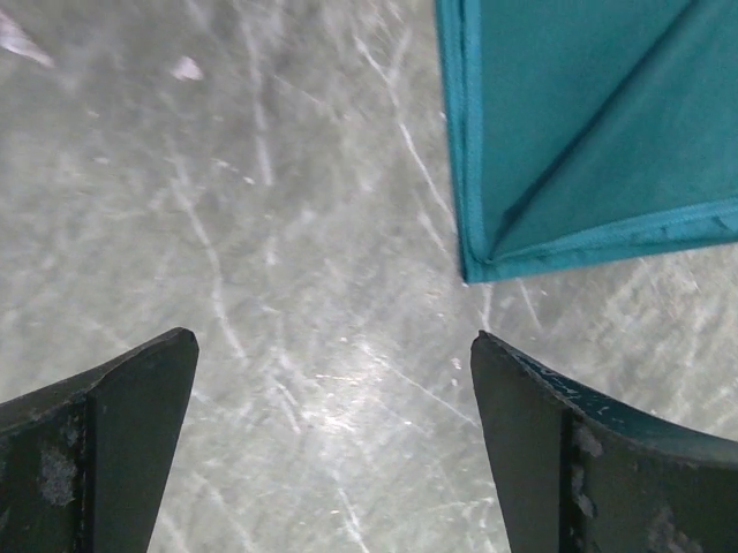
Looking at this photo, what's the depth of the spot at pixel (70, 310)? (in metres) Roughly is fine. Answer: about 0.27 metres
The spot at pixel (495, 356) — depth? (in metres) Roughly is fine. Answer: about 0.12 metres
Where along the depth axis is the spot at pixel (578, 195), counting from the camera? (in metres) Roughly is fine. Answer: about 0.29 metres
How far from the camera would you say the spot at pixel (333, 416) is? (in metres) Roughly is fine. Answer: about 0.30 metres
